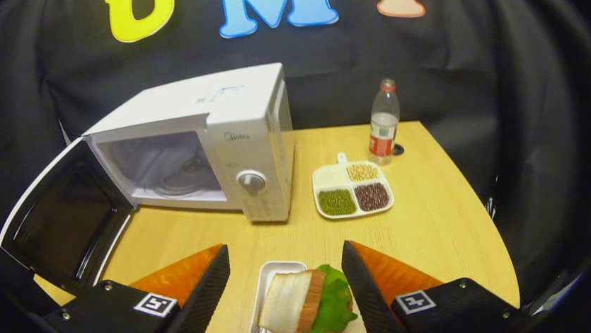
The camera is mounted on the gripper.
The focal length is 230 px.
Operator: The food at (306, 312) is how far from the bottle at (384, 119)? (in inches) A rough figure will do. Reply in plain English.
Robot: The actual distance between the bottle at (384, 119) and the food at (306, 312) is close to 16in.
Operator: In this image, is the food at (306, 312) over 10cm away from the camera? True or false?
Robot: true
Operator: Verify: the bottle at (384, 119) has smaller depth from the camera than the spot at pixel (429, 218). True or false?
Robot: false
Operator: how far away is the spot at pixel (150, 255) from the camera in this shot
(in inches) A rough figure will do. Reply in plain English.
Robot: The spot at pixel (150, 255) appears at a camera distance of 14in.
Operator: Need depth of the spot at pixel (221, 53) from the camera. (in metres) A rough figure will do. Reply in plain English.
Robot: The camera sees the spot at pixel (221, 53) at a depth of 0.54m.
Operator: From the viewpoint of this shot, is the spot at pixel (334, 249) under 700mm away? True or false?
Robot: true
